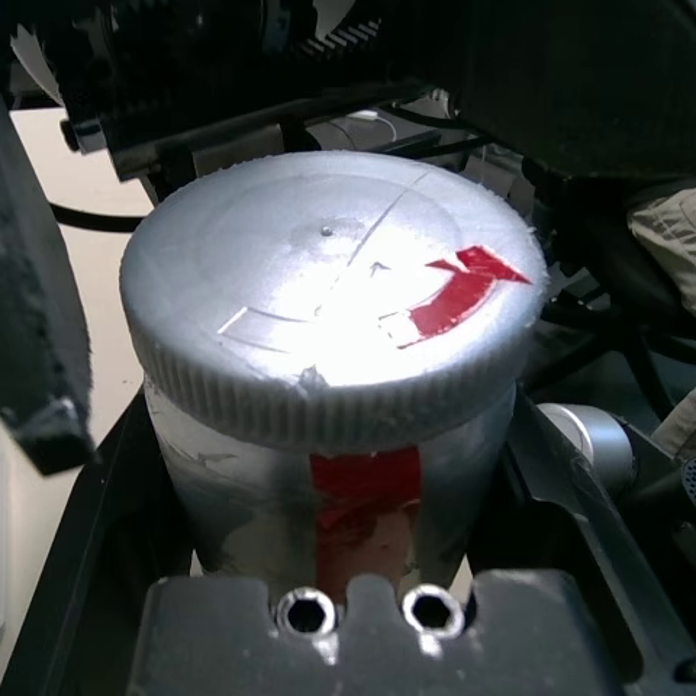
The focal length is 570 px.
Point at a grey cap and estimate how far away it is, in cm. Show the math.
Location: (328, 303)
Edge pixels: (123, 303), (540, 303)
Apparent size = 540 - 123 = 417 px
Physical size ≈ 5.5 cm
Depth = focal length * physical size / apparent size = 570 * 5.5 / 417 = 7.5 cm
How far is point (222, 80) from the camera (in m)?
0.12
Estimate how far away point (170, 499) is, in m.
0.10
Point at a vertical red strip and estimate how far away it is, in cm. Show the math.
Location: (370, 492)
Edge pixels: (316, 527), (413, 522)
Apparent size = sqrt((413 - 316)^2 + (527 - 522)^2) = 97 px
Physical size ≈ 1.4 cm
Depth = focal length * physical size / apparent size = 570 * 1.4 / 97 = 8.2 cm
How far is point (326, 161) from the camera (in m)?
0.10
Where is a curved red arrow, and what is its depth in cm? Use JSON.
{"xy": [470, 286], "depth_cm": 7.5}
